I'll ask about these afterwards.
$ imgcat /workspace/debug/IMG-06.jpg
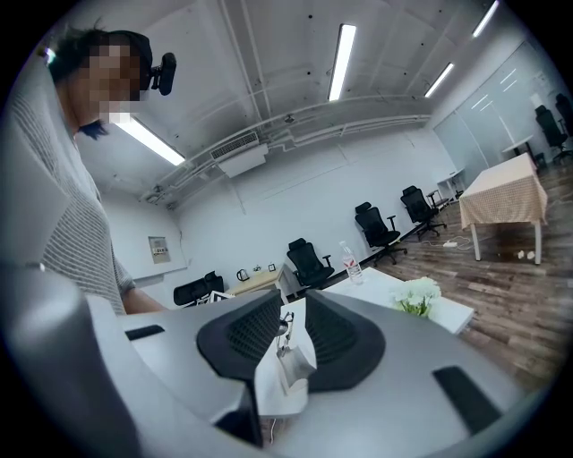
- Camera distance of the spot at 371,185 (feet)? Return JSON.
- {"result_ft": 9.2}
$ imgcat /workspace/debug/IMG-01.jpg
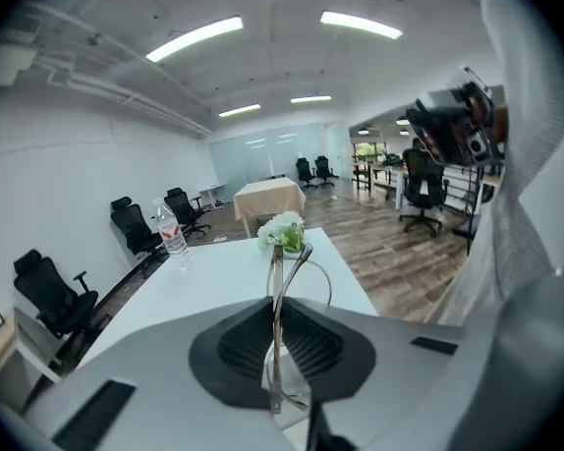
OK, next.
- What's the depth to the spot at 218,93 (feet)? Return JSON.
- {"result_ft": 11.0}
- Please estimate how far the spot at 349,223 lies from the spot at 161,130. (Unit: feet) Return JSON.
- {"result_ft": 15.1}
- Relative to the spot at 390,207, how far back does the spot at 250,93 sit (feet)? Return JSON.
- {"result_ft": 4.5}
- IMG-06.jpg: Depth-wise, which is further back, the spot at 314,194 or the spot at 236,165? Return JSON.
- {"result": "spot at 314,194"}
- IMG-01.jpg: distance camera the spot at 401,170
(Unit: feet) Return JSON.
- {"result_ft": 6.5}
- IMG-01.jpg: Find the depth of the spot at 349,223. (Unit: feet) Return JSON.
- {"result_ft": 7.2}
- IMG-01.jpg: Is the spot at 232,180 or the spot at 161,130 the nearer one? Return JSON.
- {"result": "spot at 161,130"}
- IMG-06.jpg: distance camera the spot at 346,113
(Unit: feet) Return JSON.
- {"result_ft": 8.9}
